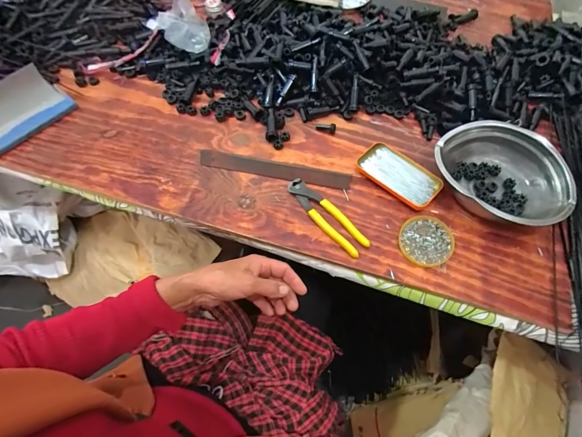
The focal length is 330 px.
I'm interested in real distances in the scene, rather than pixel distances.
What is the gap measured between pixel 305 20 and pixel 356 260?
0.596 metres

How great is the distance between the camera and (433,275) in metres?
0.477

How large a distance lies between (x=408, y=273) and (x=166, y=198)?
0.416 meters

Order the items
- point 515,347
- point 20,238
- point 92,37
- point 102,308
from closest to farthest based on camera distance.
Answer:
point 102,308, point 515,347, point 92,37, point 20,238

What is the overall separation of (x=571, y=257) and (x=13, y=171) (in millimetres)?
978

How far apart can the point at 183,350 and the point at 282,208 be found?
0.953 feet

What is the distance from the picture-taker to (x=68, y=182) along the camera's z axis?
632 millimetres

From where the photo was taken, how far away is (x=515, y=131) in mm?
518

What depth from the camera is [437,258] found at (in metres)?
0.486

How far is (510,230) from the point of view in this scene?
50.1 centimetres

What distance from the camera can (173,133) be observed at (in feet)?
2.192

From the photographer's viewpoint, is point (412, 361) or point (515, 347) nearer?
point (515, 347)

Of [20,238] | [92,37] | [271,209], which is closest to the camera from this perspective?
[271,209]

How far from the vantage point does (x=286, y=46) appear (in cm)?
66.9

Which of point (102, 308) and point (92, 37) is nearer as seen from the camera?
point (102, 308)

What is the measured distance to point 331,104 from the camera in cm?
65.1

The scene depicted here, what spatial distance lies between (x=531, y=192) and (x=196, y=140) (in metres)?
0.614

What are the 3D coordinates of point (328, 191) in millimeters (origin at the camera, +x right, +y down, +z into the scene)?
(67, -46, 566)

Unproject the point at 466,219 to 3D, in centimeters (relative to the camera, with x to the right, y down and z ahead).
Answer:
(29.2, 0.2, 51.7)

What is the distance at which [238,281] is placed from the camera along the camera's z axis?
0.432 meters

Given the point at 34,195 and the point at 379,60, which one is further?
the point at 34,195

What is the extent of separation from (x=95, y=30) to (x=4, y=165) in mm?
392

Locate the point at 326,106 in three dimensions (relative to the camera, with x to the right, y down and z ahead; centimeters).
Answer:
(7.3, -22.3, 65.2)
